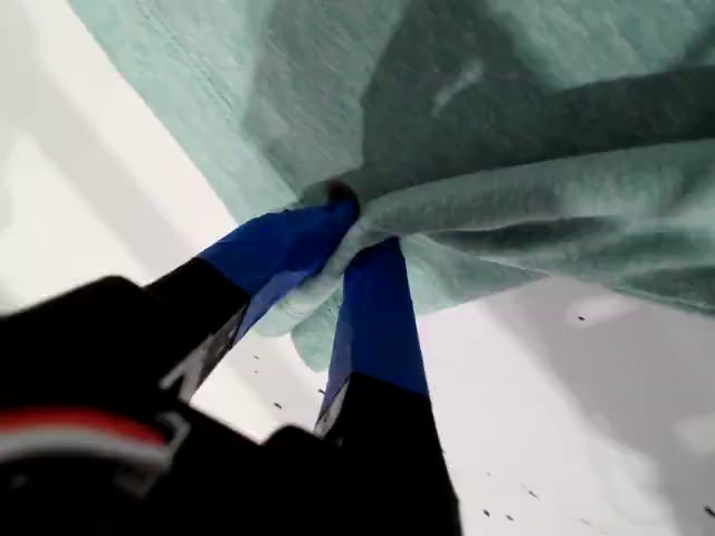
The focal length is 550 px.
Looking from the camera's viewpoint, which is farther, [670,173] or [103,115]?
[103,115]

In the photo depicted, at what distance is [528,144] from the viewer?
0.441ft

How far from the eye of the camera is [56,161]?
0.731 feet

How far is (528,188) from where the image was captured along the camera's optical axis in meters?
0.13

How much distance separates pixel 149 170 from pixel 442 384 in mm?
138

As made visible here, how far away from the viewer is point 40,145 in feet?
0.72

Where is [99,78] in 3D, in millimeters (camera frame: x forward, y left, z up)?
(186, 85, 64)

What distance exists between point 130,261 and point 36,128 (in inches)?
2.55

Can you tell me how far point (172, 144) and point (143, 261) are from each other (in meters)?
0.07

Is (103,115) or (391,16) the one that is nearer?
(391,16)

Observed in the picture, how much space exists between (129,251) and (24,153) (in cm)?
5.6

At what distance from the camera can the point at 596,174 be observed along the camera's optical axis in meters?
0.12

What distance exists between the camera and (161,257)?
236 millimetres

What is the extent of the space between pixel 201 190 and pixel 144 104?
0.111 feet

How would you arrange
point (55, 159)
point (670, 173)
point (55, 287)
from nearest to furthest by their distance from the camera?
1. point (670, 173)
2. point (55, 159)
3. point (55, 287)

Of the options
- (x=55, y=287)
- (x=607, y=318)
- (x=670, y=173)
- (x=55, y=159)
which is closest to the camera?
(x=670, y=173)

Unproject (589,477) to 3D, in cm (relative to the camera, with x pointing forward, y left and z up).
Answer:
(21.0, -8.9, -8.0)

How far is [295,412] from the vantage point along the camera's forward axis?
271 millimetres

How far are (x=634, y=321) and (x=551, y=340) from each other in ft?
0.09

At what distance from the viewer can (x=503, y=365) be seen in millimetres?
194

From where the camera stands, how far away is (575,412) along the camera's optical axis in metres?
0.19

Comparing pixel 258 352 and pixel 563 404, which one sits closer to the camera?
pixel 563 404

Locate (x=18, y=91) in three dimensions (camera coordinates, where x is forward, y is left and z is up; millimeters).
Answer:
(206, 125, 66)
